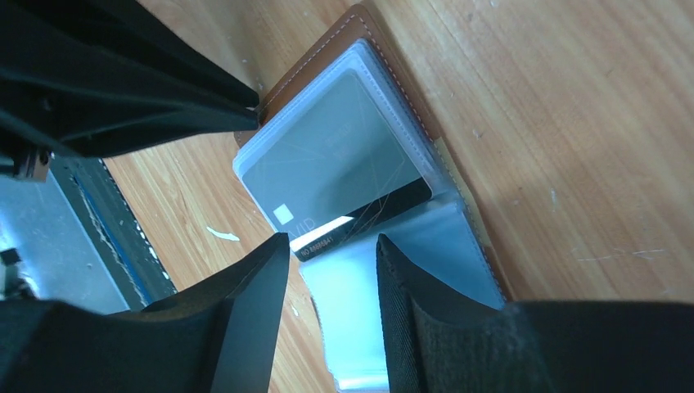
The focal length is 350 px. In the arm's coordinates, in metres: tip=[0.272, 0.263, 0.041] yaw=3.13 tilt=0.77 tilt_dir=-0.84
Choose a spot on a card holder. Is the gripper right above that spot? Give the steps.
Card holder: pixel (348, 180)
Spot straight below the gripper: (340, 234)
Offset right in the image ~ 0.005 m
Offset up in the image ~ 0.026 m
Image right, in the arm's axes = (cos(yaw), sin(yaw)) = (cos(3.13), sin(3.13)) = (-1.000, 0.012)
Image up, in the arm's axes = (-sin(yaw), cos(yaw)) = (-0.012, -1.000)
Move = offset right * image right + offset up * image up = 0.005 * (-1.000, 0.012) + 0.026 * (-0.012, -1.000) = (-0.005, -0.026) m
New position = tip + move = (0.272, 0.263) + (-0.005, -0.026) = (0.267, 0.237) m
Length of the move = sqrt((-0.005)**2 + (-0.026)**2) = 0.026 m
Lined up (within 0.02 m)? 0.026 >= 0.02, so no
